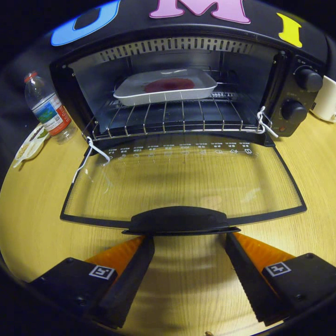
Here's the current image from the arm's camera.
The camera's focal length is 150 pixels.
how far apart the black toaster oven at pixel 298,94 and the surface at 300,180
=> 14.5 centimeters
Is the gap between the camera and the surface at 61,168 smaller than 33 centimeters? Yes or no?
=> yes
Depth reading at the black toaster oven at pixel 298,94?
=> 11.2 centimeters
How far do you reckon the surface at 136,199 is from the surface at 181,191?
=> 5.4 centimeters
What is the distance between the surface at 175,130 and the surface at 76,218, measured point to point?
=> 19.0 centimeters
